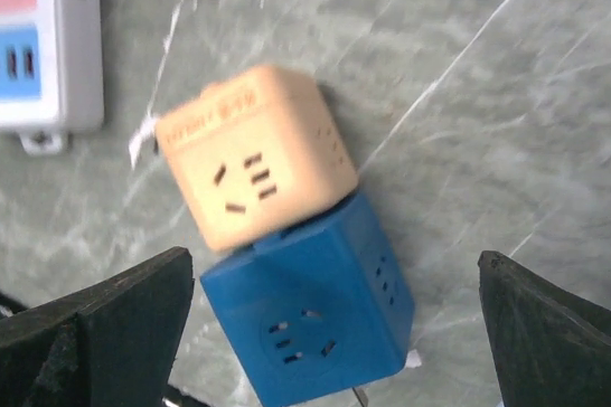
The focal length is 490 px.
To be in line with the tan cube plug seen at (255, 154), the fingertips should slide 2.9 cm left.
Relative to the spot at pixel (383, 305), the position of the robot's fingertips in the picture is higher.
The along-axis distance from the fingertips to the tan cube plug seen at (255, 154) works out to 4.2 cm.
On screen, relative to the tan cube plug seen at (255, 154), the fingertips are lower.
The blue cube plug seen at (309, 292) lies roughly 2.8 cm from the fingertips.
